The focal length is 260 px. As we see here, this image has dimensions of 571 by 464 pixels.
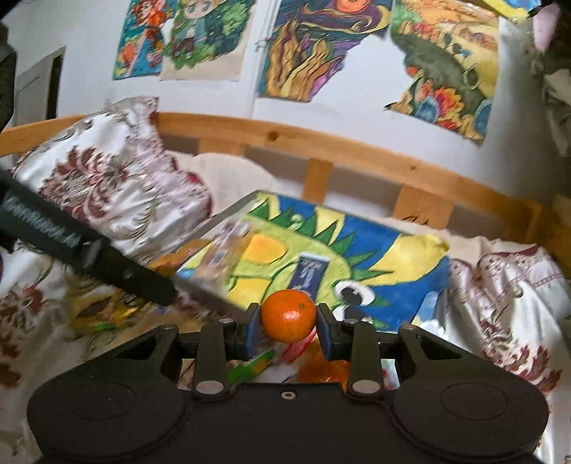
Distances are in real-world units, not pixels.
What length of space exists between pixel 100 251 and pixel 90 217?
37.7 centimetres

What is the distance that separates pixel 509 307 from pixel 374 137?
0.424 m

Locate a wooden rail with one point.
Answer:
(321,143)

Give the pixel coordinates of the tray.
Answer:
(393, 250)

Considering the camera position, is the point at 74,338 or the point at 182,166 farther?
the point at 182,166

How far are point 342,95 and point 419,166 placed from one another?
22.5 centimetres

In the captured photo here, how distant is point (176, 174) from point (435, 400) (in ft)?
1.674

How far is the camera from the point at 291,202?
486 mm

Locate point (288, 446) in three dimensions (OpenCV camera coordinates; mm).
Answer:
(0, 37, 39)

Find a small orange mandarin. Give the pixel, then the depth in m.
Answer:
[289, 314], 0.133 m

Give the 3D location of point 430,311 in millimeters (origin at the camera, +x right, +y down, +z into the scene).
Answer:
(181, 82, 298)

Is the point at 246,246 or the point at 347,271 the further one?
the point at 246,246

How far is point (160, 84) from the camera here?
591mm

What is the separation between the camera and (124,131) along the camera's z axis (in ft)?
1.420

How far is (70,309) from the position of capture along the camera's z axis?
0.733 ft

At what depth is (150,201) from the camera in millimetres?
421

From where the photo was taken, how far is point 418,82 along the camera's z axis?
17.40 inches

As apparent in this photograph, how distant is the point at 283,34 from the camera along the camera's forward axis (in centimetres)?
47.0

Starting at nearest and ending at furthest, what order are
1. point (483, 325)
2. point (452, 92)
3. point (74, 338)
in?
point (74, 338) < point (483, 325) < point (452, 92)

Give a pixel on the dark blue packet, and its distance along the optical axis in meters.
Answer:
(308, 271), 0.353 meters

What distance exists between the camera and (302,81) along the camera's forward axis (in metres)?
0.510
